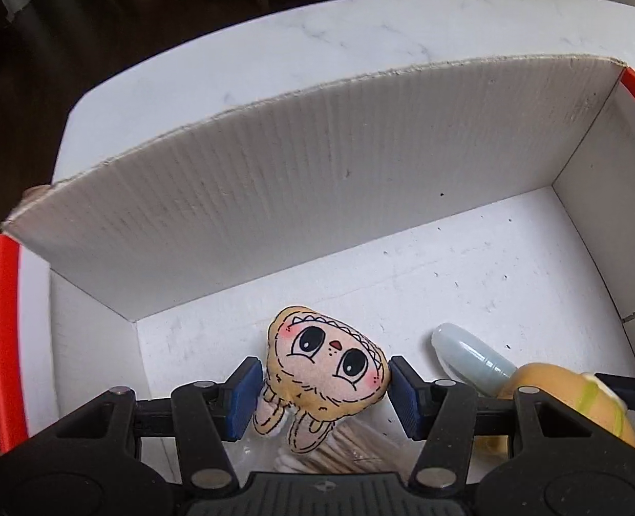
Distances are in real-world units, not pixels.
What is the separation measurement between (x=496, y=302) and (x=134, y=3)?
8.564 feet

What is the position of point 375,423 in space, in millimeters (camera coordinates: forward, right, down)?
(169, 27, 78)

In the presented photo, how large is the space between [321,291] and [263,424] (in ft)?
0.27

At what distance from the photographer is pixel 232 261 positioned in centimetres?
18.3

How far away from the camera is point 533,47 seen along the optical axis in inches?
11.41

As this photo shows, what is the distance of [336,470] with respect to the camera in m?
0.14

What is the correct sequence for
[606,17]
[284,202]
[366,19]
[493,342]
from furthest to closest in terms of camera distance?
[606,17], [366,19], [493,342], [284,202]

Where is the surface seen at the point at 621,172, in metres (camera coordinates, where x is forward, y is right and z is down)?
(0.151, 0.159, -0.047)

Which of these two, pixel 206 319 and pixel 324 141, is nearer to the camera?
pixel 324 141

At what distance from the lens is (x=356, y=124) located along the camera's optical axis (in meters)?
0.13

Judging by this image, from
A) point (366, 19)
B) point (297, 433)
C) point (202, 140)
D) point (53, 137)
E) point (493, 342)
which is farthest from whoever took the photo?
point (53, 137)

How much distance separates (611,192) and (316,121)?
0.549 ft

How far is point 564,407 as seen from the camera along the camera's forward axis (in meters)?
0.08

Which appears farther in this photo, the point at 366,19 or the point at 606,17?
the point at 606,17

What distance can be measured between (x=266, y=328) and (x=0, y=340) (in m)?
0.13

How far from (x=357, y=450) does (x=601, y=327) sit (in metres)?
0.16

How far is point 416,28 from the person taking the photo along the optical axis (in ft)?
0.99

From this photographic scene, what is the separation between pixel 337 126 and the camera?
0.13 meters

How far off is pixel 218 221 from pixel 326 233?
0.186ft

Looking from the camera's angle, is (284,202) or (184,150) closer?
(184,150)

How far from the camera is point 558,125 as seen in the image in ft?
0.52

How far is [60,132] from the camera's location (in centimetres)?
135.0

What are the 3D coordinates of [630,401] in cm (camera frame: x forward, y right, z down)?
(11.0, 12.9, 5.8)
